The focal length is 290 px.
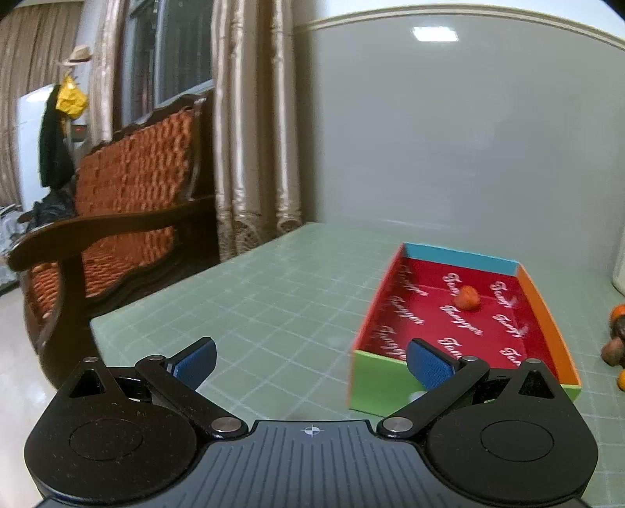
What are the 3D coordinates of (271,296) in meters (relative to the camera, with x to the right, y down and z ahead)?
(-0.049, 0.033, 0.355)

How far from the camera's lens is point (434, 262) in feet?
1.156

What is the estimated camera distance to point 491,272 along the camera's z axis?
0.321m

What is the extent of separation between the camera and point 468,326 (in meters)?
0.279

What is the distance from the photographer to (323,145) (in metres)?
0.670

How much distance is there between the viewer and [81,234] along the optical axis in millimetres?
444

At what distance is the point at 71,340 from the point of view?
45.9 cm

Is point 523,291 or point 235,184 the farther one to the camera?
point 235,184

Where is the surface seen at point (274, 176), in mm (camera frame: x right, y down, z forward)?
(-92, -229, 687)

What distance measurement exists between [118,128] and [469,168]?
1833 millimetres

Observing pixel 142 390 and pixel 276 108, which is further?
pixel 276 108

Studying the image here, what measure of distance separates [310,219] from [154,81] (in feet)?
3.778

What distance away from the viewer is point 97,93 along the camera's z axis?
1.216 metres

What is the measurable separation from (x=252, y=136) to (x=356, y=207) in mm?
296

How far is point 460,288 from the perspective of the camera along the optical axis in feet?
1.136

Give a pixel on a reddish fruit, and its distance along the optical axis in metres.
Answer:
(468, 298), 0.303 metres

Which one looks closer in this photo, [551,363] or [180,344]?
[551,363]

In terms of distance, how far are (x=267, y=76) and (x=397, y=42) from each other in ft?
1.039

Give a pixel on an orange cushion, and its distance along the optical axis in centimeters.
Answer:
(136, 169), 89.2 centimeters
